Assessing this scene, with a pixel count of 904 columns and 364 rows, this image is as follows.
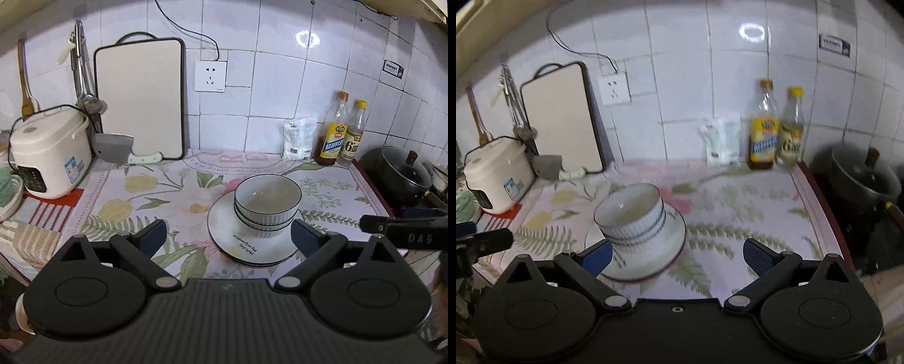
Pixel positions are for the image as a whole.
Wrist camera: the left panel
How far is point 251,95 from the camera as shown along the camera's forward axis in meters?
0.590

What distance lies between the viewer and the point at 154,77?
20.05 inches

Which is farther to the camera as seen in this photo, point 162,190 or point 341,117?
point 341,117

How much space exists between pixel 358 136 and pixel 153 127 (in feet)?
2.201

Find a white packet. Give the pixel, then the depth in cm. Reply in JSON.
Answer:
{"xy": [298, 138], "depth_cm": 63.7}

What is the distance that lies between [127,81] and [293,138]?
53.2cm

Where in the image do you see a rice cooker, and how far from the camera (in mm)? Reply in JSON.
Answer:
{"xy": [48, 154], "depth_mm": 375}

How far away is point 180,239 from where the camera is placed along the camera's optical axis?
422mm

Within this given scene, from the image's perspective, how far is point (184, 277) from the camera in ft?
1.165

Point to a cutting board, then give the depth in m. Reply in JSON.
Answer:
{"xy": [140, 98], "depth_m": 0.537}

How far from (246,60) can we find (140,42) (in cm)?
30.1

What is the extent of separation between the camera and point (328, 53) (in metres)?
0.500

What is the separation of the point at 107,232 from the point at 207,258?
23.9cm

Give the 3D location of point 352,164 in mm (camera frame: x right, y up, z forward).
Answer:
(486, 40, 706)

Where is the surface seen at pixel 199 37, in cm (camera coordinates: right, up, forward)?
(-7.4, 37.0, 47.3)

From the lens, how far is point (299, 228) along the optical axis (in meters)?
0.129

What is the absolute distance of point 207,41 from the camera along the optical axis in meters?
0.482

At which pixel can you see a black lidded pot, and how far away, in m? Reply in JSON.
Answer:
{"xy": [400, 172], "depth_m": 0.538}

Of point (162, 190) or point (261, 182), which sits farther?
point (162, 190)

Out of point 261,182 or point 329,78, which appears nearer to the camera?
point 261,182

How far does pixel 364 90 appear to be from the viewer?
567 millimetres
